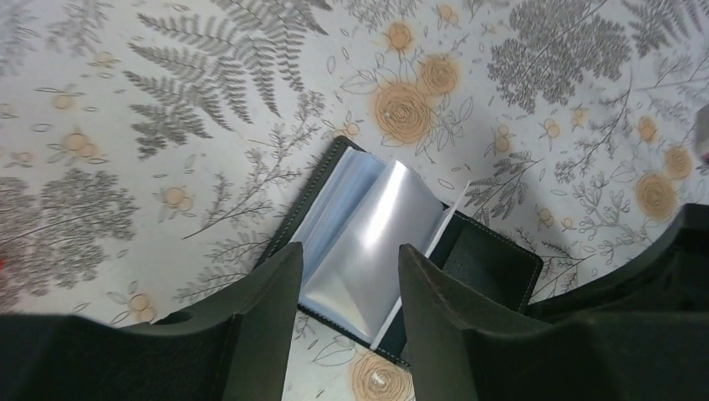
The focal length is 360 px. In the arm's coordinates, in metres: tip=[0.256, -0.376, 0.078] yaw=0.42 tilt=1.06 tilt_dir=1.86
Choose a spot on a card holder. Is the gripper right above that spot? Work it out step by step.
Card holder: at (368, 209)
Spot straight below the gripper: (327, 253)
Gap right in the image ≈ 0.023 m
Gap up in the image ≈ 0.026 m
Image right, in the arm's axes = (cos(yaw), sin(yaw)) = (cos(0.42), sin(0.42)) = (0.913, 0.408)
Image up, in the arm's axes = (-sin(yaw), cos(yaw)) = (-0.408, 0.913)
Move = gap right × image right + gap up × image up = 0.023 × (0.913, 0.408) + 0.026 × (-0.408, 0.913) = (0.010, 0.033) m
Goal = tip + move = (0.256, -0.376) + (0.010, 0.033) = (0.266, -0.343) m
Distance to move = √(0.010² + 0.033²) = 0.034 m
Lined up (within 0.02 m)? 0.034 ≥ 0.02, so no
